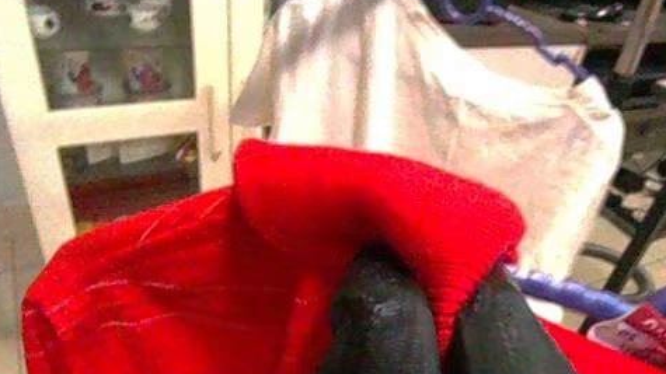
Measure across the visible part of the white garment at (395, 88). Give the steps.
Actual span ≈ 38.8 cm
Endpoints: (268, 26), (604, 190)
Span in pixels = sqrt((604 - 268)^2 + (190 - 26)^2) = 374 px
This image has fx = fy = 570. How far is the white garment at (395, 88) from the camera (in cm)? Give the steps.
Distance from the camera = focal length * actual span / span in pixels = 570 * 38.8 / 374 = 59.1 cm
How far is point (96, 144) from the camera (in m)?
0.984
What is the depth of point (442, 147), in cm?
58.4
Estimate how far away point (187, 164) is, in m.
1.099
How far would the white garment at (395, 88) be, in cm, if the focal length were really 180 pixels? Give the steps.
Distance from the camera = focal length * actual span / span in pixels = 180 * 38.8 / 374 = 18.7 cm
